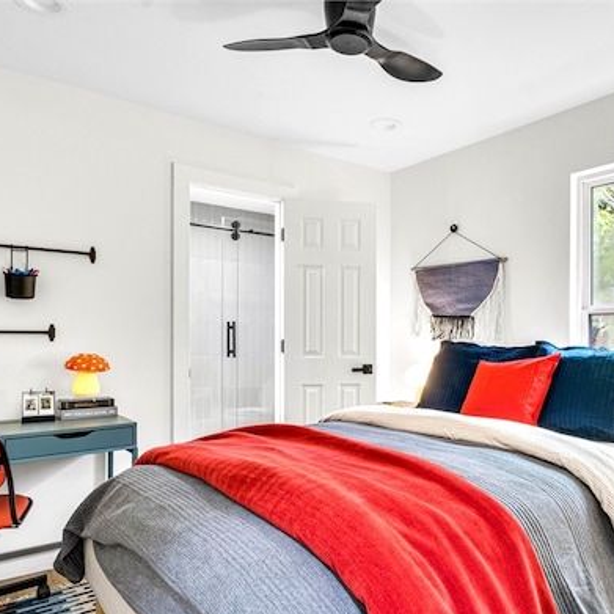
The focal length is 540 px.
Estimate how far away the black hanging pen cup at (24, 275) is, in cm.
266.0
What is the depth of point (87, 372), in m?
2.809
